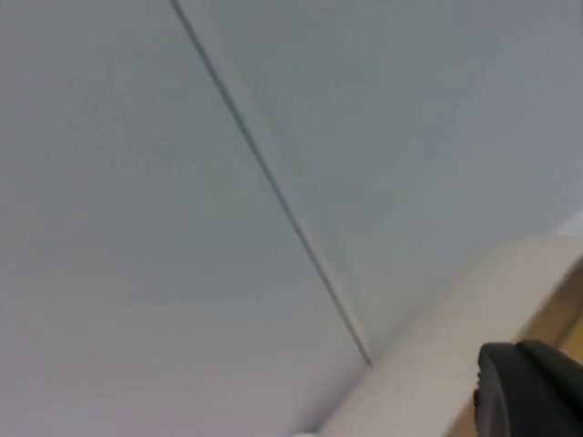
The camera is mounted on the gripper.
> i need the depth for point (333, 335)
25.6 in
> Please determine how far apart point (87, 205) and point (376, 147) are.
10.9 in
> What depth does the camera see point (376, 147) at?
21.8 in
